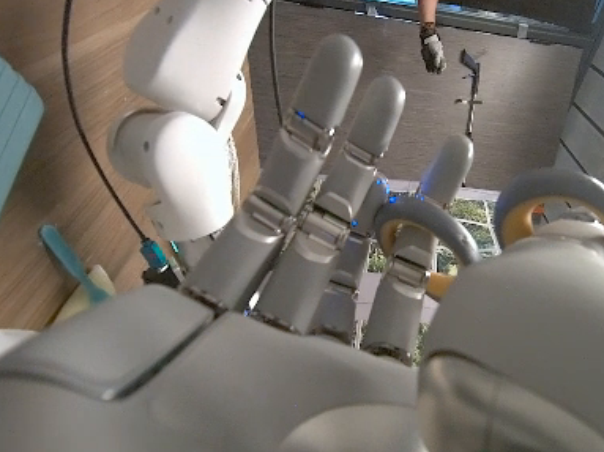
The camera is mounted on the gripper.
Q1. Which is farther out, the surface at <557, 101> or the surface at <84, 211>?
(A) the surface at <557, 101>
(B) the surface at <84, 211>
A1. A

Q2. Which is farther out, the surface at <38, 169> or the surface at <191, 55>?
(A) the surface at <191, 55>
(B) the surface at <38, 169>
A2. B

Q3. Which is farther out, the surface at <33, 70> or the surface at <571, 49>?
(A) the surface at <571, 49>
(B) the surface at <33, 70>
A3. A

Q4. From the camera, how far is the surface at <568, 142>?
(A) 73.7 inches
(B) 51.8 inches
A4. A

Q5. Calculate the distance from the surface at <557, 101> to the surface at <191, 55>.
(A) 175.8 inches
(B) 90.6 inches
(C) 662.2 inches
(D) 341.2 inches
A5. B

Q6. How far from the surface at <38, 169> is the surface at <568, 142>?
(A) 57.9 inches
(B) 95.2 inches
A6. B

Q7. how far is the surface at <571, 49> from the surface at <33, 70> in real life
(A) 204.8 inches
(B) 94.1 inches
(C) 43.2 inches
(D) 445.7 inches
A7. B

